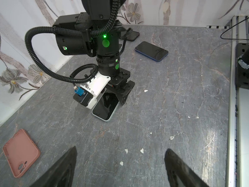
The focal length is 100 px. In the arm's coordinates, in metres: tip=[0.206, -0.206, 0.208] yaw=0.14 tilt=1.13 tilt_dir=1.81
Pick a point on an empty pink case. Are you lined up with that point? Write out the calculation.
Empty pink case: at (21, 152)
Spot straight below the gripper: (138, 168)
Offset right in the picture ≈ -0.373 m
Offset up in the picture ≈ 0.049 m
Picture right, in the arm's axes = (cos(yaw), sin(yaw)) = (cos(0.14), sin(0.14)) = (0.990, 0.140)
Picture up, in the arm's axes = (-sin(yaw), cos(yaw)) = (-0.140, 0.990)
Move = offset right × picture right + offset up × picture up = -0.373 × (0.990, 0.140) + 0.049 × (-0.140, 0.990) = (-0.376, -0.004) m
Target = tip + move = (0.206, -0.206) + (-0.376, -0.004) = (-0.170, -0.210) m
Distance to move = √((-0.376)² + (-0.004)²) = 0.376 m
Lined up (within 0.02 m)? 0.376 ≥ 0.02, so no
